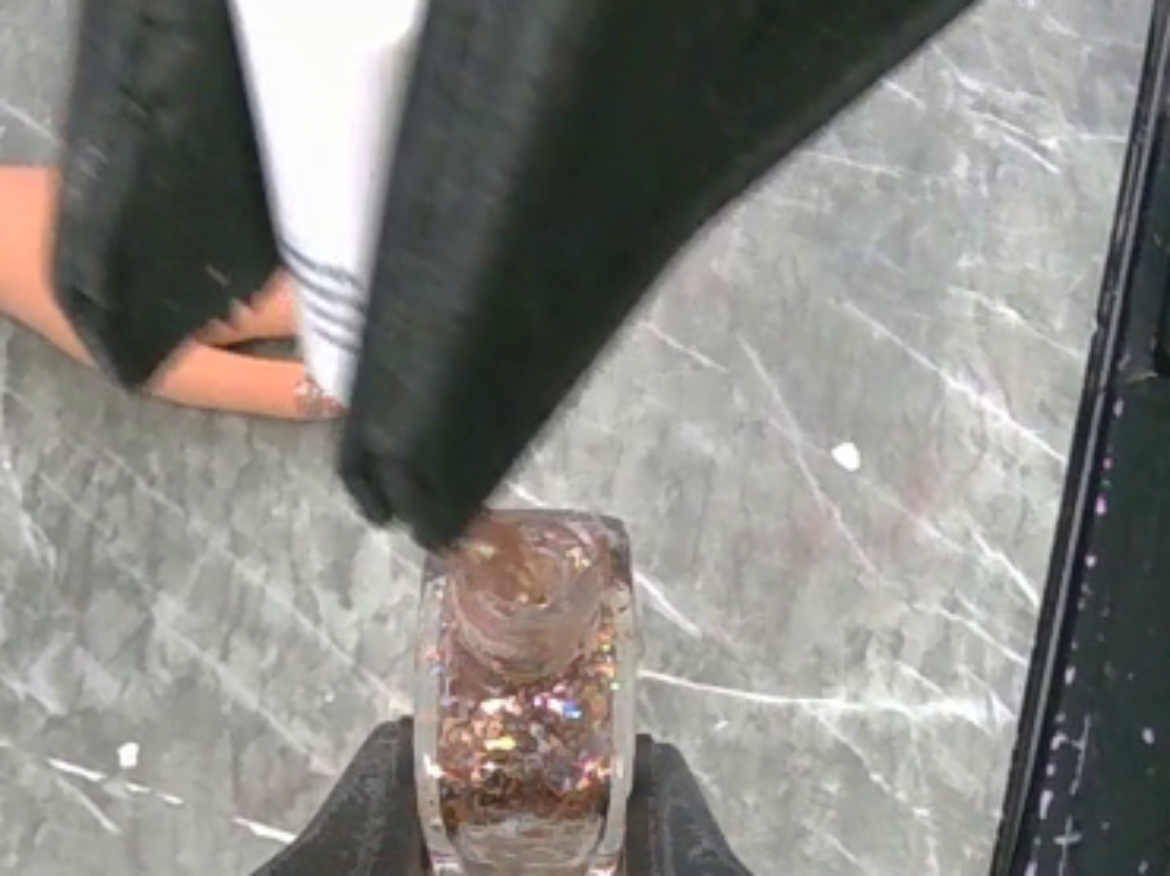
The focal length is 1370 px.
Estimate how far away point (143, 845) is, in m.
0.394
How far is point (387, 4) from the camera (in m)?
0.070
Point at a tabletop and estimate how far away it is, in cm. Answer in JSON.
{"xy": [849, 314], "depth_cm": 47.2}
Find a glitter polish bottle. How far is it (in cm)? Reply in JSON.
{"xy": [523, 690], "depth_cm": 12.4}
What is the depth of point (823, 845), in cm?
40.8
